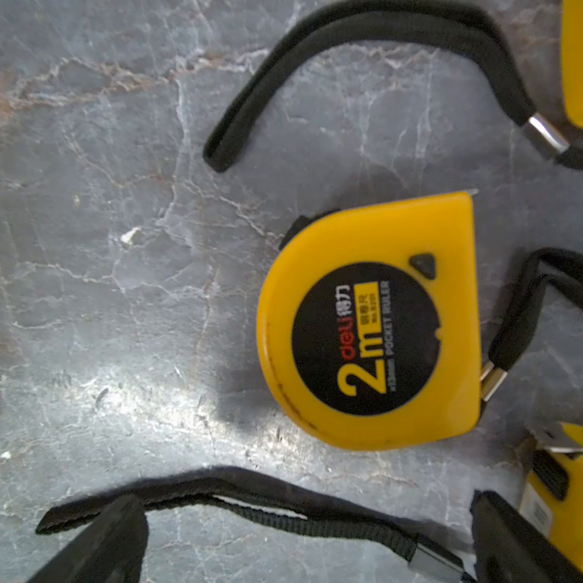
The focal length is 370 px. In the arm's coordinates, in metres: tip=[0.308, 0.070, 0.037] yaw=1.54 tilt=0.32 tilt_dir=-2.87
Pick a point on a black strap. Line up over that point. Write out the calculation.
Black strap: pixel (270, 510)
Spot straight below the gripper: (315, 461)
Error right in the image: about -0.016 m
Error up in the image: about -0.019 m
Image right, in the arm's axes = (cos(yaw), sin(yaw)) = (cos(1.54), sin(1.54)) = (0.031, 1.000)
Image up, in the arm's axes = (-sin(yaw), cos(yaw)) = (-1.000, 0.031)
Move = error right * image right + error up * image up = -0.016 * (0.031, 1.000) + (-0.019) * (-1.000, 0.031) = (0.019, -0.017) m
Target = tip + move = (0.308, 0.070) + (0.019, -0.017) = (0.327, 0.053) m
Length of the move = sqrt(0.019^2 + (-0.017)^2) = 0.025 m
Lined up to begin with (within 0.02 m)? 0.025 >= 0.02, so no
